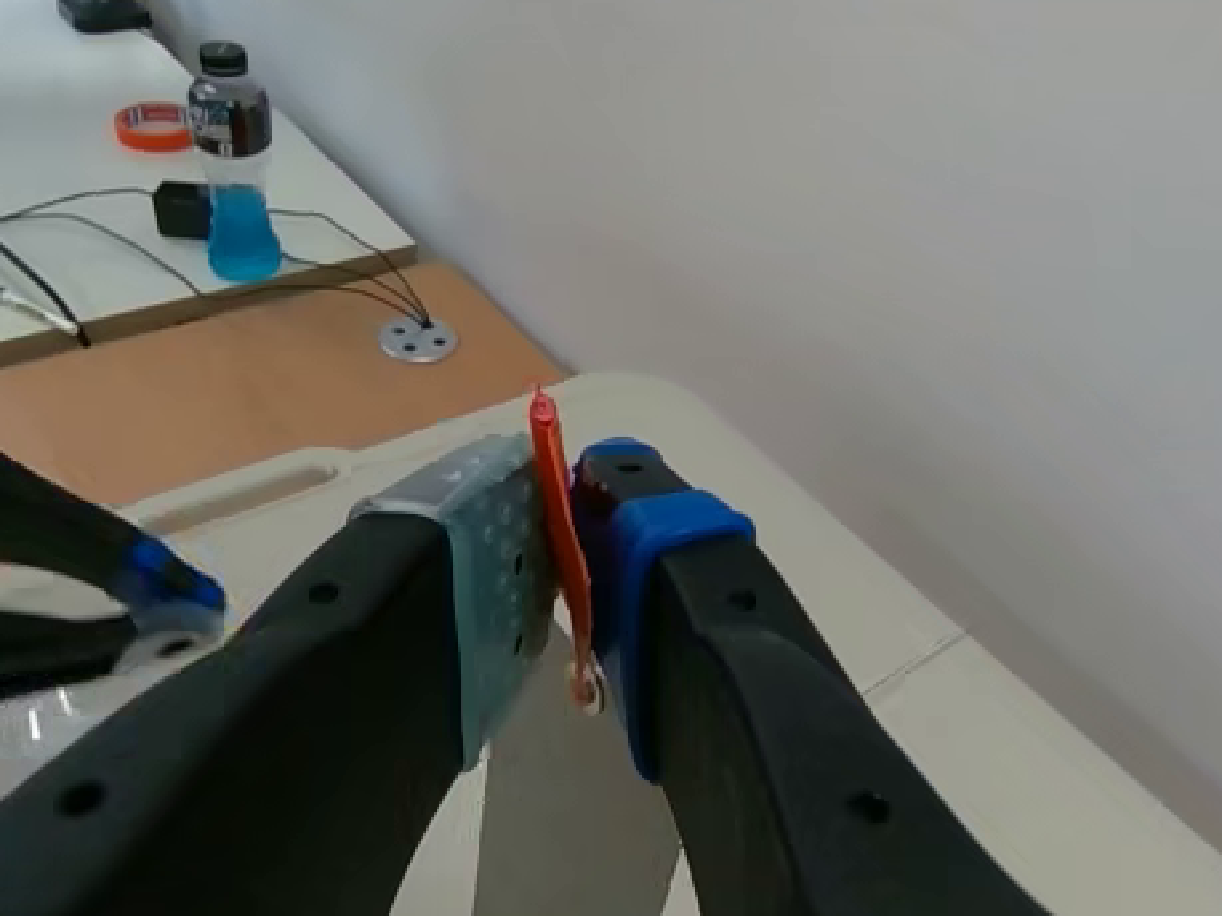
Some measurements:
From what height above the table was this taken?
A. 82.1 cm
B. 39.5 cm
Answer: B
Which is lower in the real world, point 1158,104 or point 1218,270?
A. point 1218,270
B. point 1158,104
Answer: A
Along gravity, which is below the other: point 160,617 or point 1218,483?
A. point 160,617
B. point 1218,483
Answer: B
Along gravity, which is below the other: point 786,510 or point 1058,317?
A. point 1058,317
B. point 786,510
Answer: B
